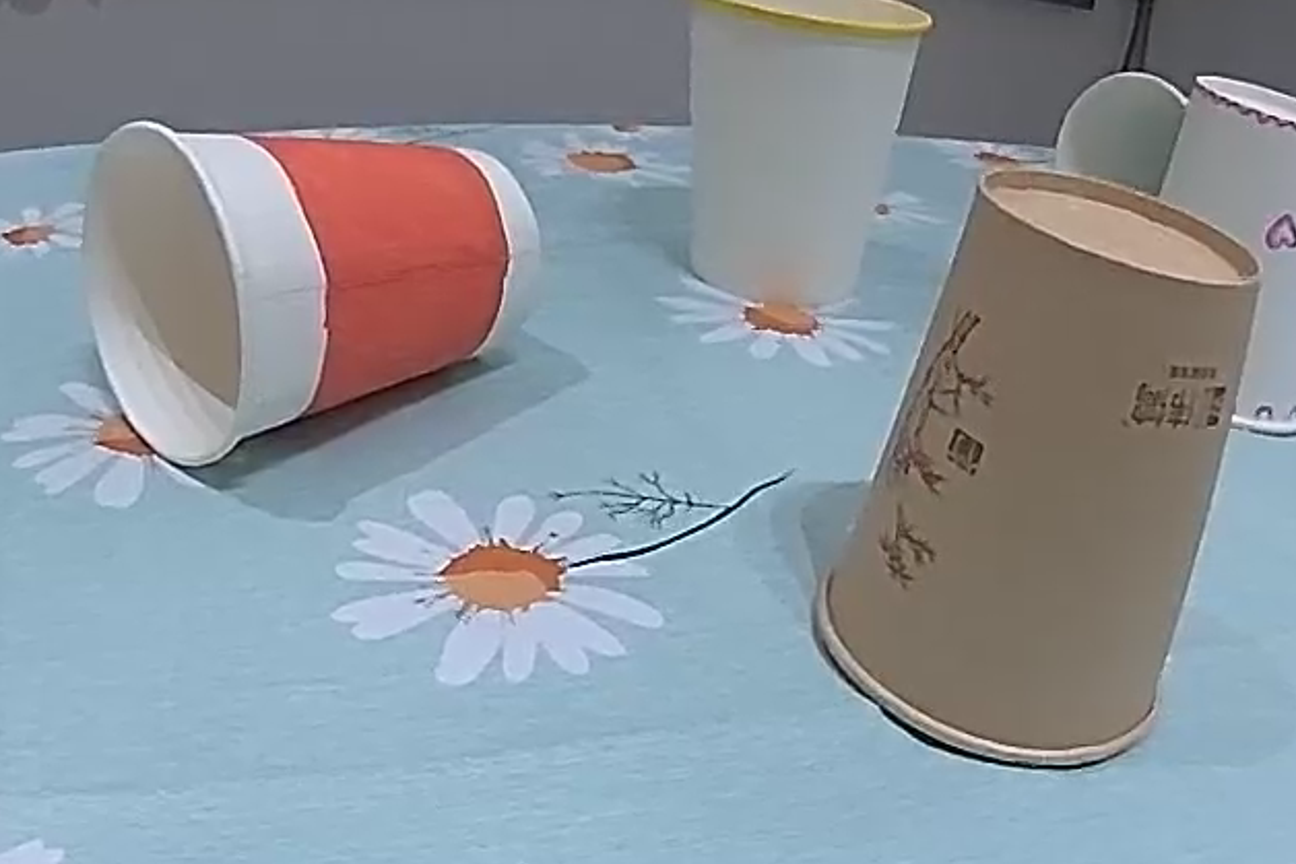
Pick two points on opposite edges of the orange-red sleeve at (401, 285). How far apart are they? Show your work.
Physical size ~ 5.4 cm
Edge pixels: (373, 143), (419, 374)
Size in pixels = sqrt((419 - 373)**2 + (374 - 143)**2) = 236 px
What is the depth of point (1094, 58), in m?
1.07
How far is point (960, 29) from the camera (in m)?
1.03
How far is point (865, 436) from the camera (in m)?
0.30
